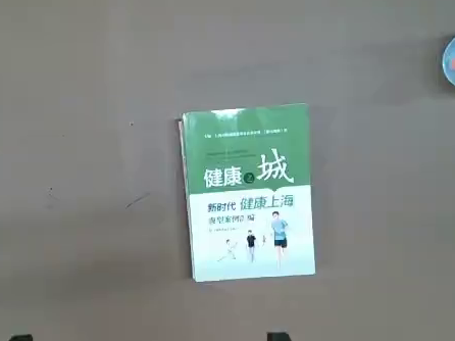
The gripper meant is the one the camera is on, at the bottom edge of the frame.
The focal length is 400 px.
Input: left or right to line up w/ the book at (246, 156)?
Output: right
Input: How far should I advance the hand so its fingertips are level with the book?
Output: 40.4 cm
